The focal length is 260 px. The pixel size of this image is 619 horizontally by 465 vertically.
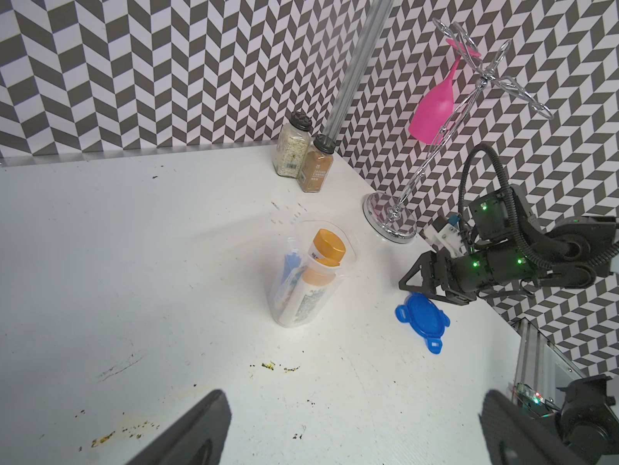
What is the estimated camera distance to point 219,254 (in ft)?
1.302

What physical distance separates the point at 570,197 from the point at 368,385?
22.07 inches

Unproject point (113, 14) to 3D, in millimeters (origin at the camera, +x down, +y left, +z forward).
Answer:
(-250, 237, 376)

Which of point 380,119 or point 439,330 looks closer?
point 439,330

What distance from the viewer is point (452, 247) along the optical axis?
42.3cm

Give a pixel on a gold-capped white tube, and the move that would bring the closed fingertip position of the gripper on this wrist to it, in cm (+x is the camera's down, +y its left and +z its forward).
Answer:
(327,246), offset (-4.0, -1.0, 21.0)

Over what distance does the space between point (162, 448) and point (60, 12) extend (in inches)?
18.08

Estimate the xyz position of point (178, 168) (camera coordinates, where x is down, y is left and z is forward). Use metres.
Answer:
(-0.098, 0.215, 0.478)

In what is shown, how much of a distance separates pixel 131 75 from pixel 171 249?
246 mm

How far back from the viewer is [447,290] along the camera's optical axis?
0.378 m

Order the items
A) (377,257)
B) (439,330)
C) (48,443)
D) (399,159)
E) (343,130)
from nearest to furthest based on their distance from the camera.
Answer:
(48,443)
(439,330)
(377,257)
(399,159)
(343,130)

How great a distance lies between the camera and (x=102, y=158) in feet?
1.468

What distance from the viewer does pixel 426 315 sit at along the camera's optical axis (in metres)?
0.448

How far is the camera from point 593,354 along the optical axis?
509 millimetres

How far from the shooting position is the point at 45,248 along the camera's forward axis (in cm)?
32.4

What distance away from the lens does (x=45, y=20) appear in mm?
346

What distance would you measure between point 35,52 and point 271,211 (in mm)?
318

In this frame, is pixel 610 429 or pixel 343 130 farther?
pixel 343 130

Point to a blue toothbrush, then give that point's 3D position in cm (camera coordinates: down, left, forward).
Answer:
[291,264], at (3.5, 1.8, 30.0)
